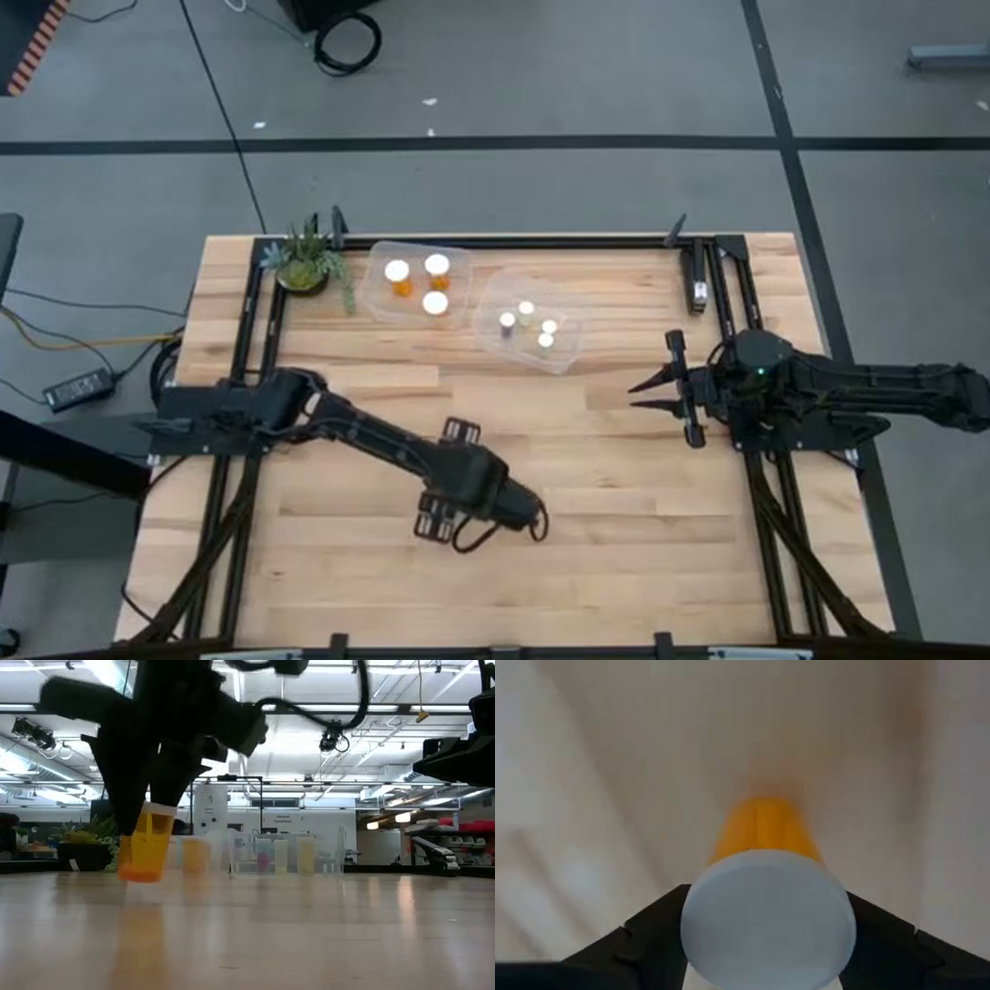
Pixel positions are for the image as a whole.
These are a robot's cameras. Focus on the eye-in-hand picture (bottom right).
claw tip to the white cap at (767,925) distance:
0.03 metres
